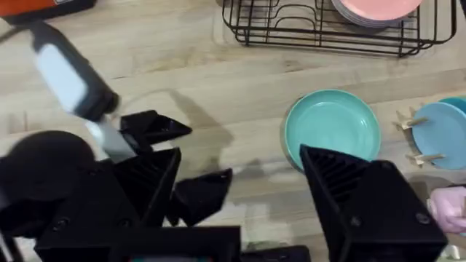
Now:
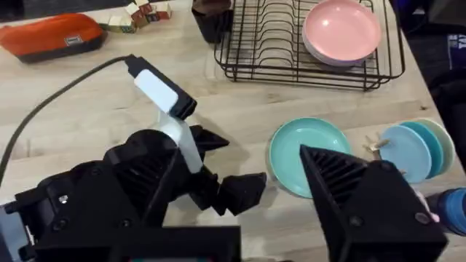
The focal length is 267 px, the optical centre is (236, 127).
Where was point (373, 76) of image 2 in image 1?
[412, 40]
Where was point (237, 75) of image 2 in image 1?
[250, 38]
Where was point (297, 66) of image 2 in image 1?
[320, 27]
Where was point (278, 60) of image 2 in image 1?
[298, 19]
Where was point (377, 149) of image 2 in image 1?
[409, 127]
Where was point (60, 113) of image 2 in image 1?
hidden
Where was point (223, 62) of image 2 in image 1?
[233, 22]
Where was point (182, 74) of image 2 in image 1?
[186, 37]
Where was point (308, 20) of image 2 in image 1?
out of view
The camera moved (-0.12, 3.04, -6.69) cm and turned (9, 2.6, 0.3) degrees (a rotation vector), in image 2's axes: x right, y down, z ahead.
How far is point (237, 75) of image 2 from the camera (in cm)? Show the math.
Same point in image 1: (250, 38)
Lens distortion: small
Corrected for the turn = (250, 38) rotated by (-9, -2.6, -0.3) degrees = (237, 83)
Disparity in y = 83 - 75 = 8 px, too small to triangulate
Estimated depth ≈ 66.3 cm
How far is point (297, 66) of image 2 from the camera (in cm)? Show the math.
Same point in image 1: (320, 27)
Lens distortion: small
Corrected for the turn = (320, 27) rotated by (-9, -2.6, -0.3) degrees = (303, 73)
Disparity in y = 73 - 66 = 7 px, too small to triangulate
Estimated depth ≈ 66.3 cm
